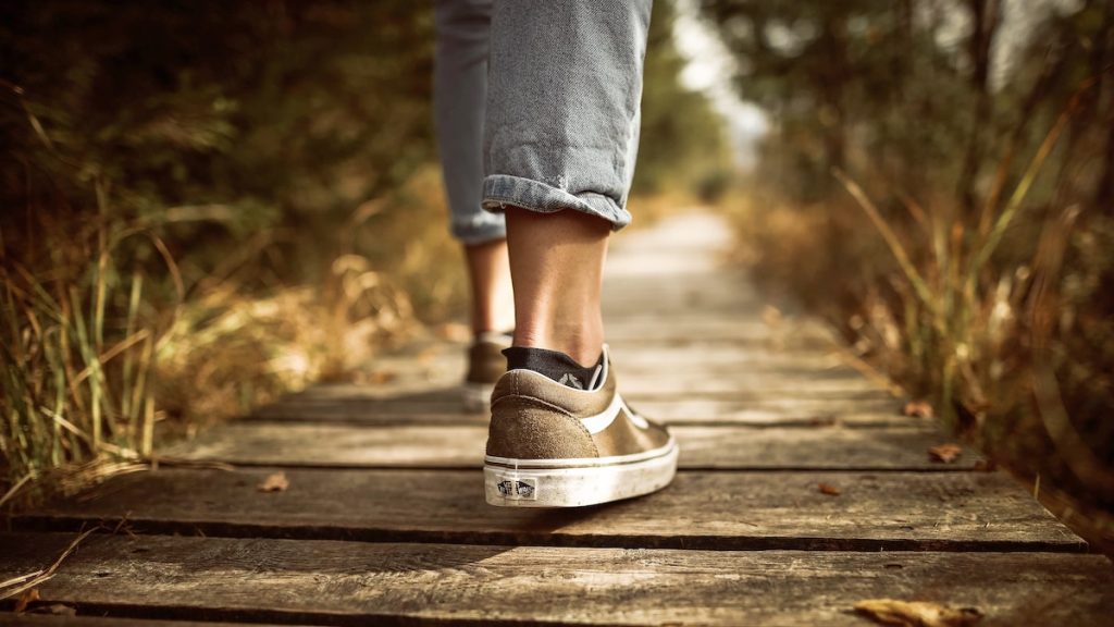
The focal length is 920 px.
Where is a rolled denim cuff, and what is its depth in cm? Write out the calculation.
Position in the image: (549, 198)
Edges: (483, 187), (630, 213)
Apparent size = sqrt((630 - 483)^2 + (213 - 187)^2) = 149 px
Actual size: about 10.6 cm
Depth = focal length * actual size / apparent size = 920 * 10.6 / 149 = 65.4 cm
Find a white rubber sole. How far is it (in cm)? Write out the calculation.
Position in the image: (577, 479)
Edges: (483, 488), (676, 470)
Apparent size = sqrt((676 - 483)^2 + (488 - 470)^2) = 194 px
Actual size: about 13.8 cm
Depth = focal length * actual size / apparent size = 920 * 13.8 / 194 = 65.4 cm
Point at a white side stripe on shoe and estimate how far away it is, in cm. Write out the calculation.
Position in the image: (610, 416)
Edges: (581, 421), (641, 416)
Apparent size = sqrt((641 - 581)^2 + (421 - 416)^2) = 60 px
Actual size: about 4.6 cm
Depth = focal length * actual size / apparent size = 920 * 4.6 / 60 = 70.5 cm
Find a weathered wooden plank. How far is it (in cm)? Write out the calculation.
Position in the image: (608, 524)
Edges: (24, 516), (1084, 546)
Apparent size = sqrt((1084 - 24)^2 + (546 - 516)^2) = 1060 px
Actual size: about 81.6 cm
Depth = focal length * actual size / apparent size = 920 * 81.6 / 1060 = 70.8 cm
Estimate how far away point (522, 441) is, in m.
0.654
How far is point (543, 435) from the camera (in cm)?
65.5
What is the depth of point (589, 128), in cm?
65.9
